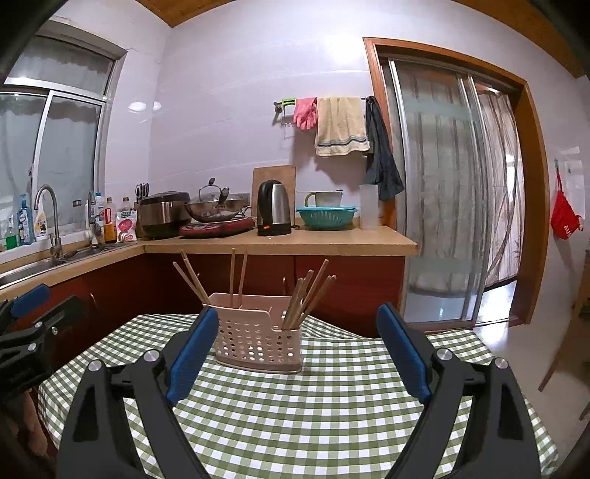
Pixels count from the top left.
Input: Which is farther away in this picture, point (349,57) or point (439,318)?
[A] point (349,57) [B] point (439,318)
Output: B
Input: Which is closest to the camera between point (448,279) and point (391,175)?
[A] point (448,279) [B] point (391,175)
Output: B
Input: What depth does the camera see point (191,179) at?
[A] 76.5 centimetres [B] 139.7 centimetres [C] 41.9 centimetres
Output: B
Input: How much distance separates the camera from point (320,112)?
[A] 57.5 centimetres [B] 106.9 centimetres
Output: B
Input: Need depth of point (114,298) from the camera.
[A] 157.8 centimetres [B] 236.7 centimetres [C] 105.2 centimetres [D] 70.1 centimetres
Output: D
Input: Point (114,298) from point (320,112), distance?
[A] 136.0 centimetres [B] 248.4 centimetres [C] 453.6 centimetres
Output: A
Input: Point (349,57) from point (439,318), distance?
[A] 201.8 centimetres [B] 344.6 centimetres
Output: A
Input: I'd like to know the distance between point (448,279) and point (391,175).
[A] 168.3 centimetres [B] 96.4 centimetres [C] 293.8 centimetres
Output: B
